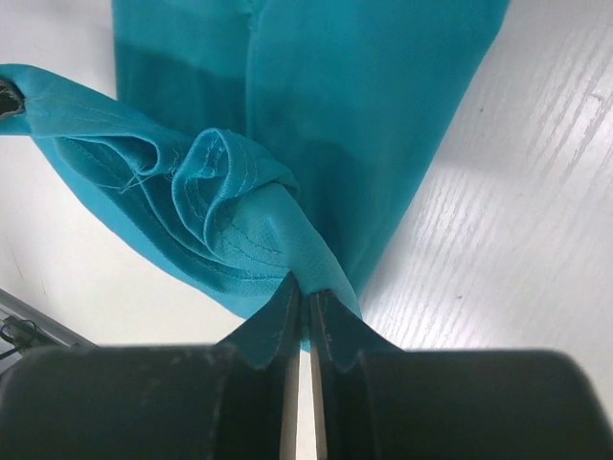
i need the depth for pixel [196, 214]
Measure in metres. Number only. 0.179
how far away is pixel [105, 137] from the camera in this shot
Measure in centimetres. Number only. 17.5
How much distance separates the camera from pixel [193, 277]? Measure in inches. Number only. 7.5
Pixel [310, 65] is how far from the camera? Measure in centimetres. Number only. 18.2
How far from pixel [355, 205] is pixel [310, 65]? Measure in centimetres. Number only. 7.5
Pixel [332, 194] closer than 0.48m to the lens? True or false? true
